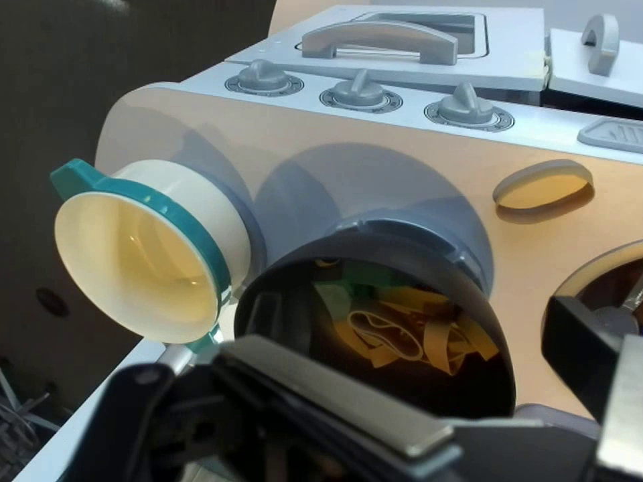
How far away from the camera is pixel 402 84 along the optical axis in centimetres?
37.2

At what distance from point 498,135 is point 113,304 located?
1.007 feet

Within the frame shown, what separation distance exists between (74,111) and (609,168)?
1.971 m

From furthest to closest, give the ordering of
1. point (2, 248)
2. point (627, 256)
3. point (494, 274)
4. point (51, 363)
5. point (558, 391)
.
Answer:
point (51, 363), point (2, 248), point (558, 391), point (494, 274), point (627, 256)

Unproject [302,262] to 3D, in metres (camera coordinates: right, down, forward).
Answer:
(-0.011, 0.012, 0.275)

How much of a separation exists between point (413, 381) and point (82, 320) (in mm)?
2635

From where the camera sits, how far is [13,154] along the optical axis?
2.090 meters

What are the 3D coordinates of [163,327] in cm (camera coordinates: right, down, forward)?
(-12.4, 6.8, 38.6)

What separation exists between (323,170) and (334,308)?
92 millimetres

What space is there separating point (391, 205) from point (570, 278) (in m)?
0.121

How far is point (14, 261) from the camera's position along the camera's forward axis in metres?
2.512

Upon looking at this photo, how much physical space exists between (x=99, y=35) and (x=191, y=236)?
5.376 ft

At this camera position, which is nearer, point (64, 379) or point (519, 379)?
point (519, 379)

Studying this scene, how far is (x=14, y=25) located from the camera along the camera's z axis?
68.10 inches

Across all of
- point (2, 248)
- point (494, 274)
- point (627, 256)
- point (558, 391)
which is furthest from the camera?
point (2, 248)

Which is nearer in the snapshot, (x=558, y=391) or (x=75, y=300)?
(x=558, y=391)

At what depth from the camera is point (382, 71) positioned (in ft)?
1.217

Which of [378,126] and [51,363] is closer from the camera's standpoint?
[378,126]

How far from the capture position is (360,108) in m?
0.318

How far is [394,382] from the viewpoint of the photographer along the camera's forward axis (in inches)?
13.34

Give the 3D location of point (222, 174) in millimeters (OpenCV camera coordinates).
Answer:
(-72, -49, 360)

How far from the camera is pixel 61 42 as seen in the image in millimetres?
1710

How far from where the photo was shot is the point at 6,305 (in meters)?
2.783
